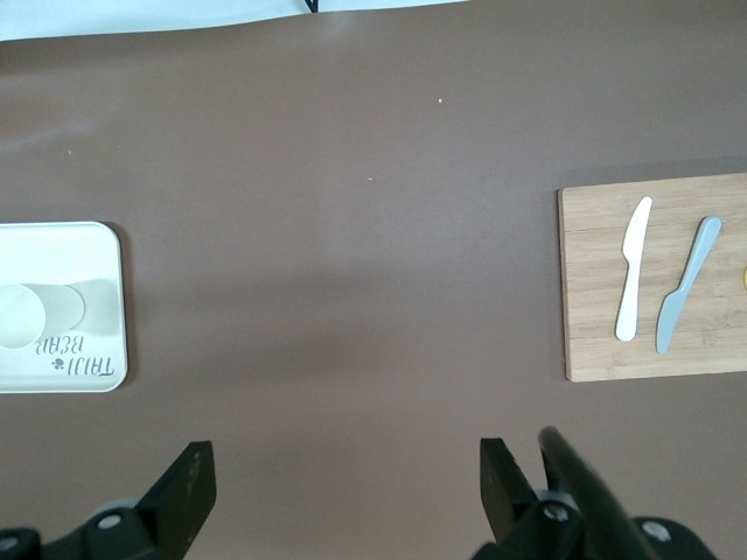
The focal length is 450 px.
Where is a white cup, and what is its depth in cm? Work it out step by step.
Position in the image: (37, 312)
Edges: (42, 285), (42, 338)
Size in pixels = 338 − 285 = 53 px
True size ≈ 6.2 cm
Depth = focal length × true size / size in pixels = 450 × 6.2 / 53 = 52.6 cm
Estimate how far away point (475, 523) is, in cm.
58.8
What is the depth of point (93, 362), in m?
0.586
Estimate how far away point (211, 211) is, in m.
0.569
